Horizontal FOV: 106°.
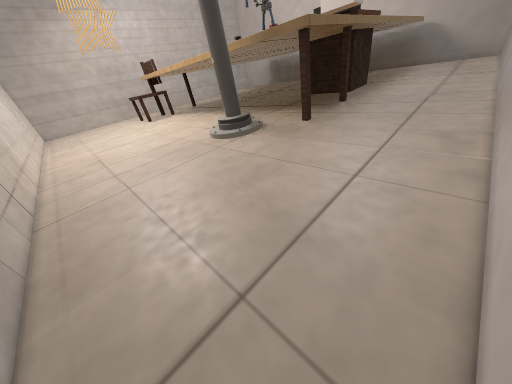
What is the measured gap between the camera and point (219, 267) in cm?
57.5

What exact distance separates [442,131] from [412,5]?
404.8cm

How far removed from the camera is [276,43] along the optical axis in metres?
2.05

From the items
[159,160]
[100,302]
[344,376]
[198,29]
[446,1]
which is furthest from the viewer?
[198,29]

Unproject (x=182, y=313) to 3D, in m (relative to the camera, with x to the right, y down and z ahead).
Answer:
(-0.183, 0.302, 0.479)

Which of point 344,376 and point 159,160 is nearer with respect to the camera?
point 344,376

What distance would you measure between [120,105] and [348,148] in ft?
16.93

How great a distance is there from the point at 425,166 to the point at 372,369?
2.732 ft

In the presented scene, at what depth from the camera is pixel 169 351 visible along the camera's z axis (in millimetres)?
415

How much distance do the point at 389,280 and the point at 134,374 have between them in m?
0.59

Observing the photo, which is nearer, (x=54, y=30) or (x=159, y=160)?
(x=159, y=160)

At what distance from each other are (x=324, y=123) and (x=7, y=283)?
1869mm

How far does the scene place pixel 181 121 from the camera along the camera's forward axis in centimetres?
295.1

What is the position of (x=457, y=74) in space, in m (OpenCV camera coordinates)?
(2.434, -1.419, 2.327)

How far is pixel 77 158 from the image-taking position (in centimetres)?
208.3

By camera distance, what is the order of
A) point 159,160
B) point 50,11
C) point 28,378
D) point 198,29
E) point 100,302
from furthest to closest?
point 198,29 → point 50,11 → point 159,160 → point 100,302 → point 28,378

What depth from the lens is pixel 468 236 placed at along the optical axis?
1.706 feet

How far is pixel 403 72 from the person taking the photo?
10.580 ft

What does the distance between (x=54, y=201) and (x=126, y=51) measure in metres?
4.59

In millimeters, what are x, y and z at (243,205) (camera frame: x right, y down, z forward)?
(-53, 57, 820)

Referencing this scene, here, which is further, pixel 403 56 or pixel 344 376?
pixel 403 56

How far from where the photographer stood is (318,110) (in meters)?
2.02

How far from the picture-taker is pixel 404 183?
2.483 ft
